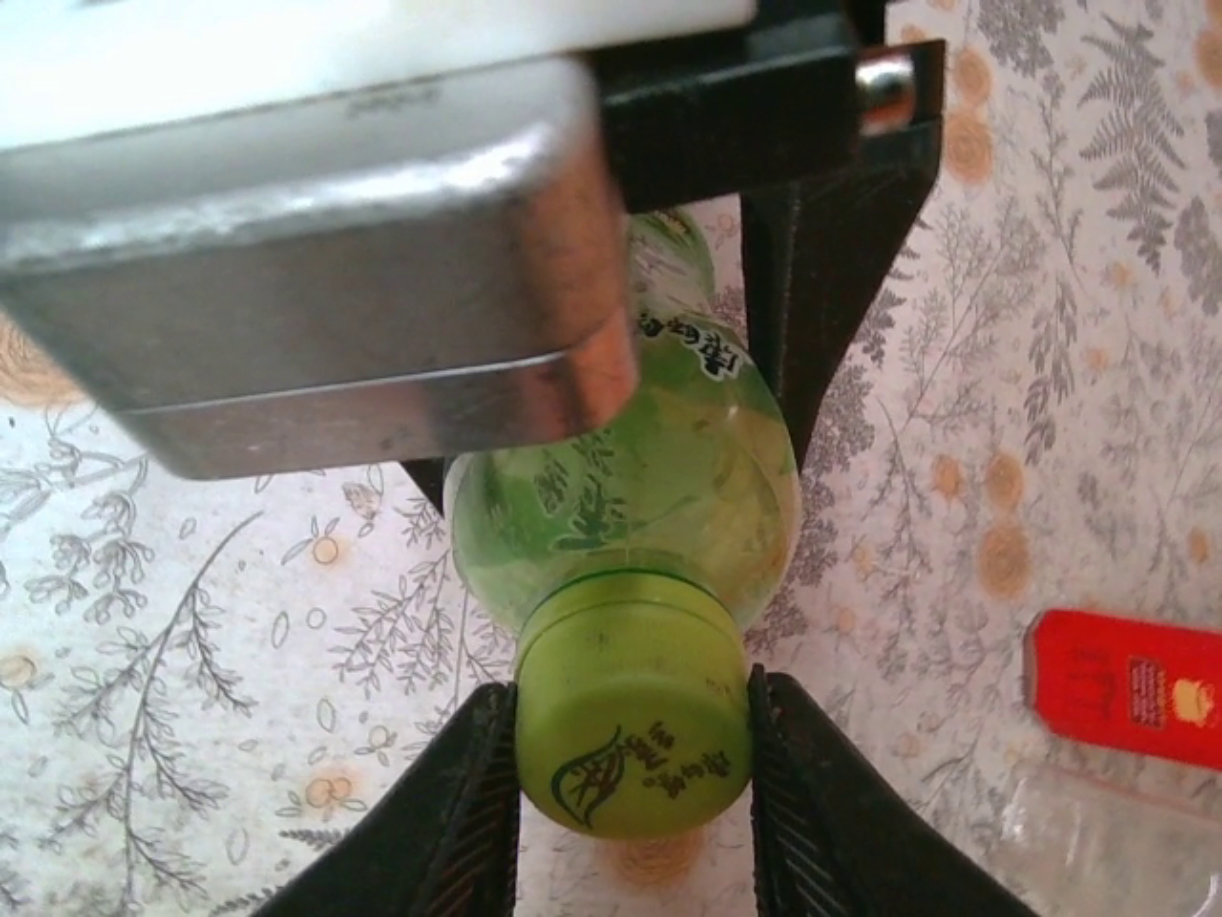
Q1. Is the list [the yellow-green cap located at (634,740), the red bottle located at (1117,682)] already sorted by image x from smallest to largest, with x growing rightward?
A1. yes

Q2. Suppose the red bottle located at (1117,682) is moved to where the yellow-green cap located at (634,740) now sits. Which way does it go in the image, right or left?
A2. left

Q3. Cutting a taut straight cable from the camera to each object, which object, the yellow-green cap located at (634,740) or the red bottle located at (1117,682), gets the longer cable?
A3. the red bottle

Q4. Should the photographer's focus distance for the yellow-green cap located at (634,740) be set nearer or farther compared with that for the red bottle located at (1117,682)?
A4. nearer

